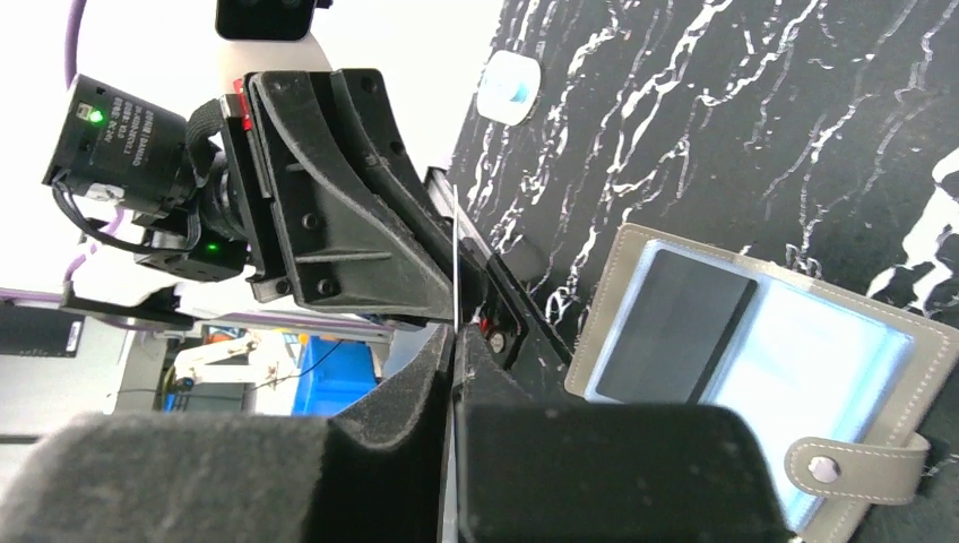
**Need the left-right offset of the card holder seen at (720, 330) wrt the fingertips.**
right by 13 cm

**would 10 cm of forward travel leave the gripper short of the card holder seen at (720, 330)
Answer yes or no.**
no

